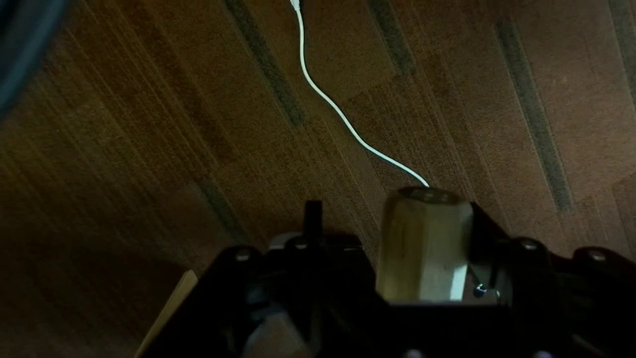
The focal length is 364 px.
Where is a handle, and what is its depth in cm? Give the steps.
Position in the image: (422, 248)
Edge pixels: (380, 241), (467, 250)
Size in pixels = √((467 − 380)² + (250 − 241)²) = 87 px
Real size ≈ 3.5 cm
Depth = focal length × real size / size in pixels = 364 × 3.5 / 87 = 14.6 cm
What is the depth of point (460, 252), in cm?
14.5
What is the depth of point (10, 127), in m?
0.879
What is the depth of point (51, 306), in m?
1.002
